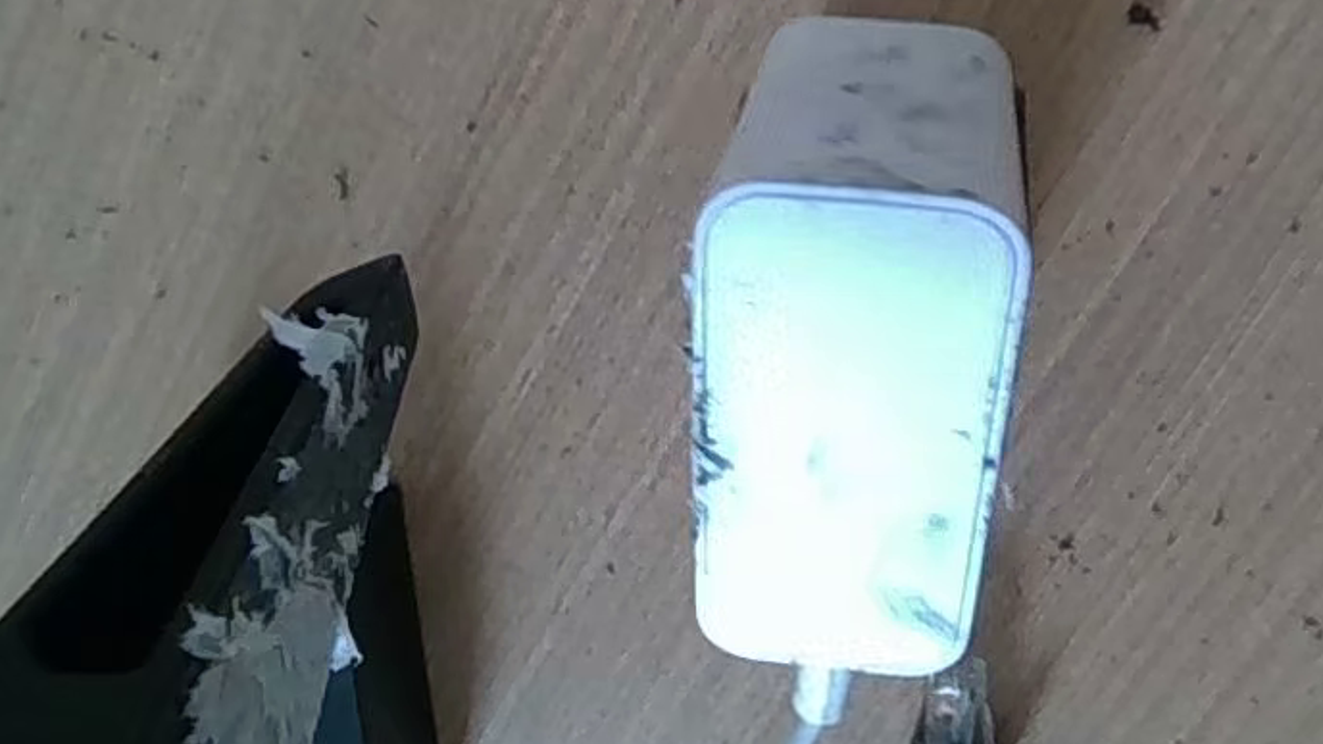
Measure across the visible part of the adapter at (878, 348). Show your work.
True size ≈ 2.8 cm
Opposite edges: (691, 332), (1015, 361)
Size in pixels = √((1015 − 691)² + (361 − 332)²) = 325 px
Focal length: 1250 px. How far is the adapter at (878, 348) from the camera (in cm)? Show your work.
Distance = focal length × true size ÷ size in pixels = 1250 × 2.8 ÷ 325 = 10.8 cm
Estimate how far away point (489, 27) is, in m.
0.161
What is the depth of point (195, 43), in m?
0.165
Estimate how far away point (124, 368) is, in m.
0.178
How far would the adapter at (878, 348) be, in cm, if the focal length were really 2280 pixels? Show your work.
Distance = focal length × true size ÷ size in pixels = 2280 × 2.8 ÷ 325 = 19.6 cm
